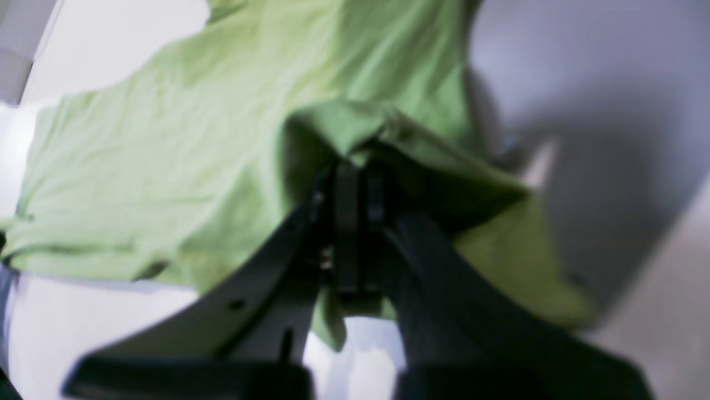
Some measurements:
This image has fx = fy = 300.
Query: Point (540, 44) or point (417, 20), farther from camera?
Result: point (417, 20)
Query: Point (567, 271) or point (376, 359), farther from camera?
Result: point (376, 359)
Query: Point (87, 144) or point (502, 235), farther from camera?
Result: point (87, 144)
Query: Depth reading at point (651, 150) (millimeters)? Digits only.
Result: 129
Query: Can you measure point (502, 235) to point (87, 144) (millimeters)? Digits only.
Result: 421
